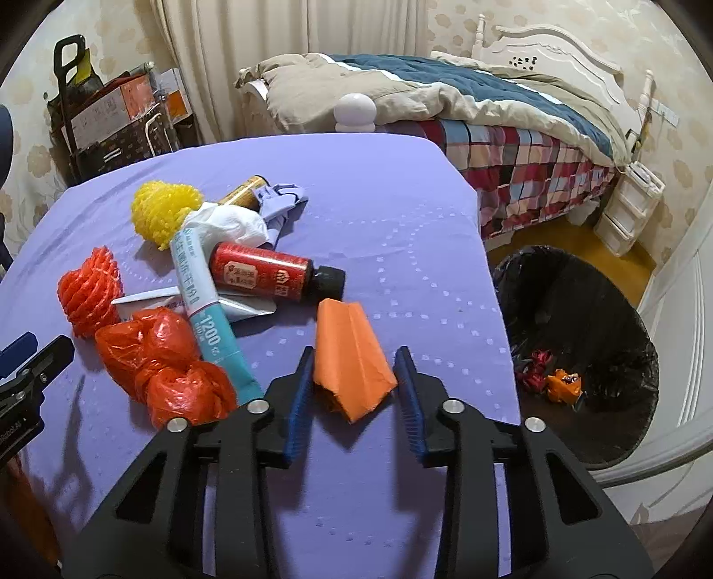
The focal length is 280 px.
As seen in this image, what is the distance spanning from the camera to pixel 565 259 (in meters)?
0.28

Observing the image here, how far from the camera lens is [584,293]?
0.28 m

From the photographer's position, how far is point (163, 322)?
95 mm

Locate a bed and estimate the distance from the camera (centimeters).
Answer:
(445, 98), 37.9 centimeters

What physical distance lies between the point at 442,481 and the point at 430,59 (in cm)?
208.0

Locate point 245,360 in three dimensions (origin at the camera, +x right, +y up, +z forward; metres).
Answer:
(-0.051, -0.033, 0.115)

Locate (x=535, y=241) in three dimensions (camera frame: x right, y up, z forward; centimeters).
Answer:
(87.4, 22.6, 113.5)

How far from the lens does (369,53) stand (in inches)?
60.78

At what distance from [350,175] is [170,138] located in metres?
1.50

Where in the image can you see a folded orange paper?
(351, 361)

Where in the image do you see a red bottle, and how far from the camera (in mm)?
[263, 271], 127 mm

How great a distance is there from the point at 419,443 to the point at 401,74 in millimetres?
709

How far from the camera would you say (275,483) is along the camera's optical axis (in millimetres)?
89

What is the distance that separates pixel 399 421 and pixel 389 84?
478mm

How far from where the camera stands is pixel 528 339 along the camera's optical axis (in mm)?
336

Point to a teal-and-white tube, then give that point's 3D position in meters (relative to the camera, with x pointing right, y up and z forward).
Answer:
(200, 293), at (-0.072, -0.003, 0.113)

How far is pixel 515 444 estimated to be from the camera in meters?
0.06

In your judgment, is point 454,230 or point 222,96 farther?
point 222,96

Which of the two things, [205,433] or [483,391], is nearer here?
[205,433]

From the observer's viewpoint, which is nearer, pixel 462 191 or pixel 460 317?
pixel 460 317

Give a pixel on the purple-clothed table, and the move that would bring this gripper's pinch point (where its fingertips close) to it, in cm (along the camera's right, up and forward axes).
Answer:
(392, 214), offset (2.5, 9.1, 6.8)

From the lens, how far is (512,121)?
0.48m

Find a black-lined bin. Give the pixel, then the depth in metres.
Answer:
(579,311), 0.290 metres
